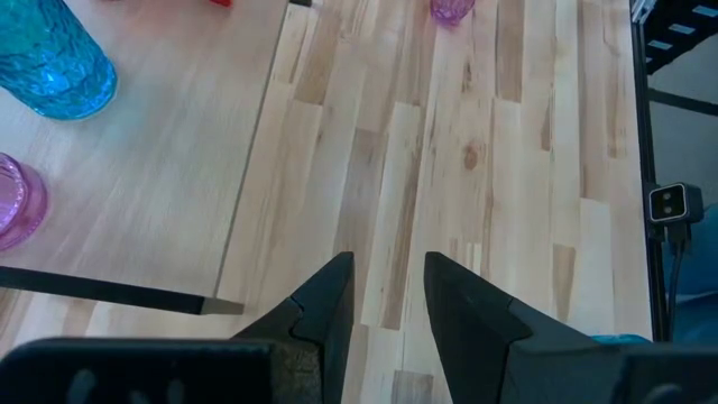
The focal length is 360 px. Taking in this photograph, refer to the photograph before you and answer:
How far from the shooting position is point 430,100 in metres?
0.482

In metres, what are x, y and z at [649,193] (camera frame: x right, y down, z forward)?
(0.393, -0.016, 0.491)

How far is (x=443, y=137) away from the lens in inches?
18.51

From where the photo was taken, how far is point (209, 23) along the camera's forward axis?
29.6 cm

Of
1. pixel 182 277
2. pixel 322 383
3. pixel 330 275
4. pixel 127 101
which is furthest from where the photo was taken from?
pixel 127 101

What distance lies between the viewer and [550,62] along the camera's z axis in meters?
0.533

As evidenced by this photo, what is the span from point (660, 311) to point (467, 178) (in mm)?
293

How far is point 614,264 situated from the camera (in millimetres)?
460

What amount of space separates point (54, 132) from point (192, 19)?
13.4cm

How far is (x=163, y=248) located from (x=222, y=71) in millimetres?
144

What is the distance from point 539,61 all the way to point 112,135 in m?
0.541

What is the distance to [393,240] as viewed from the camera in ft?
1.389

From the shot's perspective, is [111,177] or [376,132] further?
[376,132]

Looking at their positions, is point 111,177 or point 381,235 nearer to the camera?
point 111,177

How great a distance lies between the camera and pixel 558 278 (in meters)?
0.443

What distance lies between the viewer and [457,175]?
459mm

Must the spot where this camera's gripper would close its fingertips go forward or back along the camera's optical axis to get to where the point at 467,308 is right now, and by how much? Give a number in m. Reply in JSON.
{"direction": "back", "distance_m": 0.036}

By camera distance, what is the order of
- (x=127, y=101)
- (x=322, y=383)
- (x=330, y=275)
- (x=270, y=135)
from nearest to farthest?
(x=322, y=383) < (x=330, y=275) < (x=127, y=101) < (x=270, y=135)

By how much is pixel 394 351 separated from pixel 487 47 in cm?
43.2

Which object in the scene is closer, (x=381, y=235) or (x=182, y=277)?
(x=182, y=277)

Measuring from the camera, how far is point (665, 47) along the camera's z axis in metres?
0.730

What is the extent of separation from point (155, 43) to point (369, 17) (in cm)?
31.0

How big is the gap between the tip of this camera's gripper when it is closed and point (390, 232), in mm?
317

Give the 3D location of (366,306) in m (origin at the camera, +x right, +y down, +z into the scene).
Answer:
(0.005, 0.111, 0.399)

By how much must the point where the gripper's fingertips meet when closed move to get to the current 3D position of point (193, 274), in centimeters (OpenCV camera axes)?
(-12.3, 2.8, 13.4)

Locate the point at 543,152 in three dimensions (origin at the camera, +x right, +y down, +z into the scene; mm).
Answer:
(246, -72, 488)

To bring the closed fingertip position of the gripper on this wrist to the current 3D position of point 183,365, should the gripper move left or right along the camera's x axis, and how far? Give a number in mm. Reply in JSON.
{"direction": "left", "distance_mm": 27}
